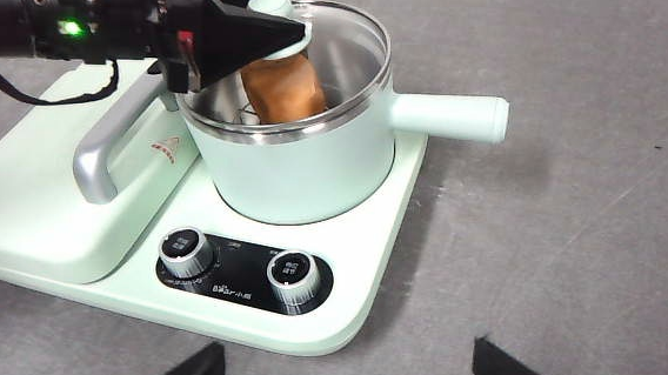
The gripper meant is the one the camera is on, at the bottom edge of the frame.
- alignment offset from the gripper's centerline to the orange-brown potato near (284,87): 4.4 cm to the left, 3.1 cm up
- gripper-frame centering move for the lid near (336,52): 0.7 cm to the left, 5.2 cm up
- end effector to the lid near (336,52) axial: 33.5 cm
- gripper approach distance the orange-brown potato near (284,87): 28.2 cm
